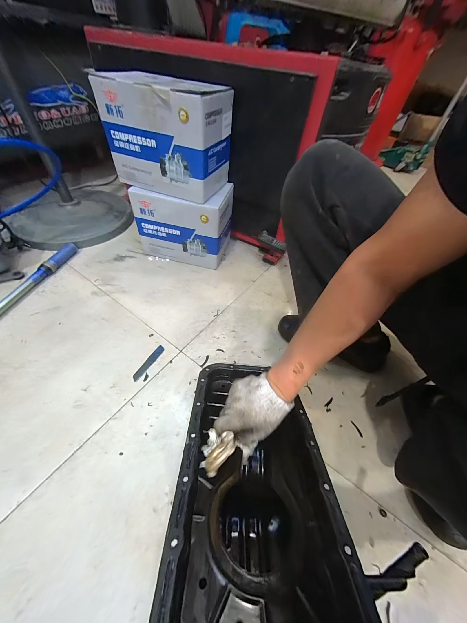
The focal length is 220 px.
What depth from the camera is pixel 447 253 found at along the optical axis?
0.214 metres

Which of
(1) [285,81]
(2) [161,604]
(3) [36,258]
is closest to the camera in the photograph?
(2) [161,604]

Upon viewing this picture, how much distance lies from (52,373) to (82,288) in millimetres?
273

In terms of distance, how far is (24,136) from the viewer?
785mm

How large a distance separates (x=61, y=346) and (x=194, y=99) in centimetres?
63.1

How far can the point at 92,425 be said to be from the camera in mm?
427

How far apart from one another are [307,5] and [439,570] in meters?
1.104

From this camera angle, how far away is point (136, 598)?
0.302m

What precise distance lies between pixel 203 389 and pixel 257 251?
1.986 feet

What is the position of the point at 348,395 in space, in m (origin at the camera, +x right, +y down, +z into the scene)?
(0.271, 0.199, 0.508)

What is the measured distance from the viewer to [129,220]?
2.887ft

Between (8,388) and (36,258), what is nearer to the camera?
(8,388)

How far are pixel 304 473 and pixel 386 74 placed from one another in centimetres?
88.8

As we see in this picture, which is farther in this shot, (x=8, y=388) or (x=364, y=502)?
(x=8, y=388)

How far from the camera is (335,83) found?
481 mm

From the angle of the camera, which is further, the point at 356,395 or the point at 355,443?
the point at 356,395

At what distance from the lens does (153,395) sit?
47.2 cm

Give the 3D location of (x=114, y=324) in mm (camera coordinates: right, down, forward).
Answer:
(-323, 34, 584)

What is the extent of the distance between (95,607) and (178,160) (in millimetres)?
816

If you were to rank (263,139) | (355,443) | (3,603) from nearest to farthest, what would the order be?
(3,603)
(355,443)
(263,139)

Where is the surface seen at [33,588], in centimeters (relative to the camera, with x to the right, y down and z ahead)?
(-27.7, 38.4, 29.8)

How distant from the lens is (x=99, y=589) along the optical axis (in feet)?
0.994

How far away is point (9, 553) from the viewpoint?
315 mm
